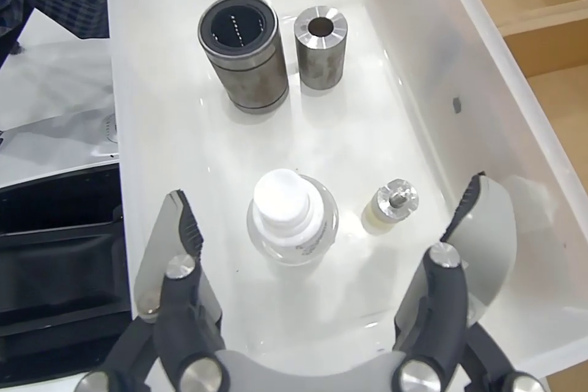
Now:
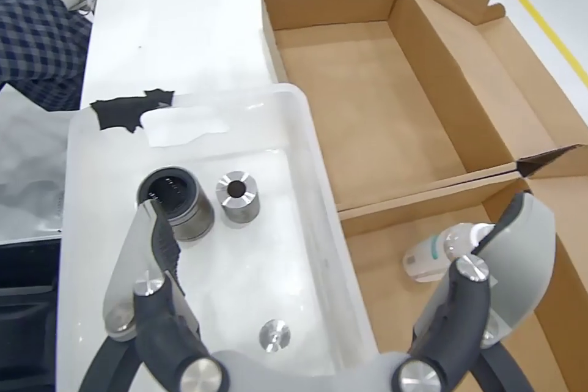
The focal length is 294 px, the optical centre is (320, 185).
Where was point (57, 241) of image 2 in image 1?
[113, 166]
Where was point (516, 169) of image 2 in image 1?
out of view
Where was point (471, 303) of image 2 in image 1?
on the gripper
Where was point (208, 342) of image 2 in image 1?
[302, 224]
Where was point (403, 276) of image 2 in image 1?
hidden
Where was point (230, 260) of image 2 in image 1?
[315, 131]
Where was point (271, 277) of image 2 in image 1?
[367, 149]
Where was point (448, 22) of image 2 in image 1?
out of view
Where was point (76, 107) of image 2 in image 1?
[109, 31]
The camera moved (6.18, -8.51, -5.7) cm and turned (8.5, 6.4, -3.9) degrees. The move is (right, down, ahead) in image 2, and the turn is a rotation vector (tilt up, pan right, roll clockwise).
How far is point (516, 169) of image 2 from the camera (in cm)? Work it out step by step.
Match in image 1: out of view, so can't triangulate
Depth ≈ 30.0 cm
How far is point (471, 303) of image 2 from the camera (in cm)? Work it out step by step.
Match in image 1: it moves with the camera, so can't triangulate
Depth ≈ 7.4 cm
